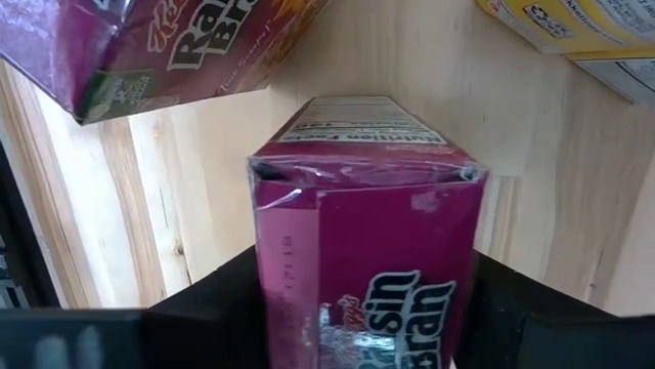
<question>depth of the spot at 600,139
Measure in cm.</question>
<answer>~16.3 centimeters</answer>
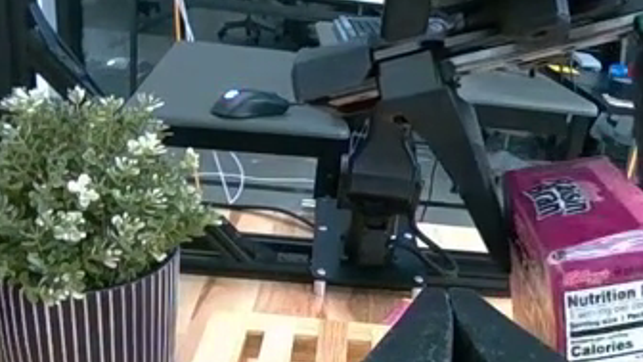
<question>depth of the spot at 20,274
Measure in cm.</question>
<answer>~42.3 centimeters</answer>
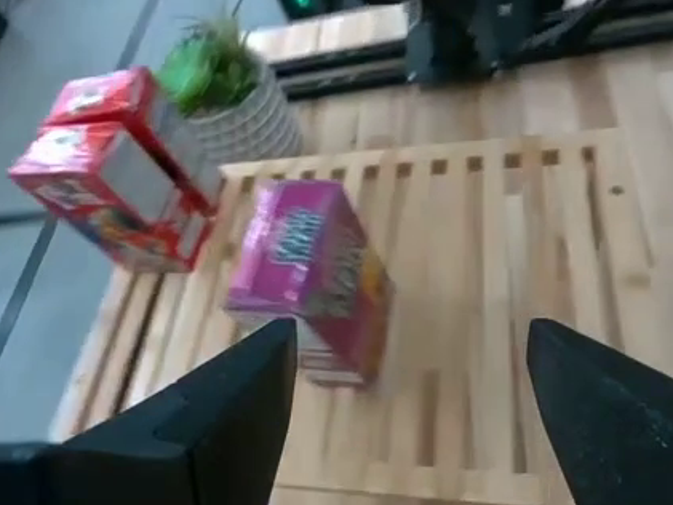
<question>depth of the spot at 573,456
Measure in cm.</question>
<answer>~8.5 centimeters</answer>
